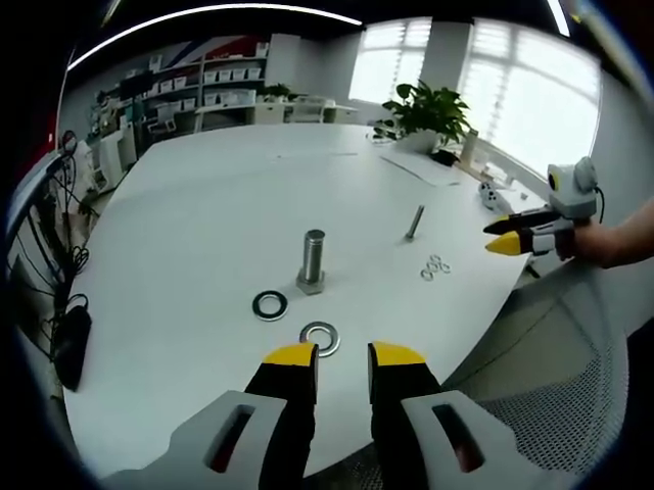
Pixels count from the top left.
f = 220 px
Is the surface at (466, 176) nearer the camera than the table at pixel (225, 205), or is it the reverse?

table at pixel (225, 205)

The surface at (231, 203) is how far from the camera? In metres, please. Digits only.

0.330

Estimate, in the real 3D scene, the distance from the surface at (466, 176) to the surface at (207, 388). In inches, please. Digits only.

40.2

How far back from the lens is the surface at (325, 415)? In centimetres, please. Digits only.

13.2

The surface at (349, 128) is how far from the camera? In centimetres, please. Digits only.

108.2

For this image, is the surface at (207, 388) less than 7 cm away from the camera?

No

